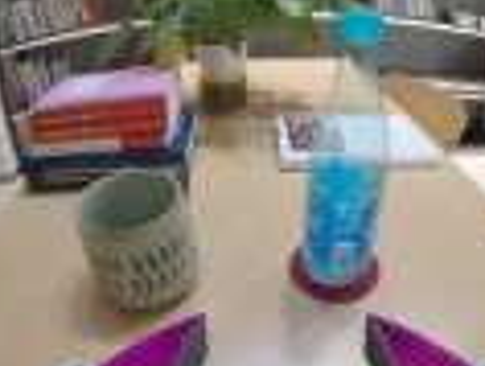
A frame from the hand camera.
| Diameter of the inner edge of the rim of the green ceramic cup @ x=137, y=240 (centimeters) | 8.9 |
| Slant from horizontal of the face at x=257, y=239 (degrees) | 0 |
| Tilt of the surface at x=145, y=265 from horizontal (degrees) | 89 |
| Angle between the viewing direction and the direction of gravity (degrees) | 58 |
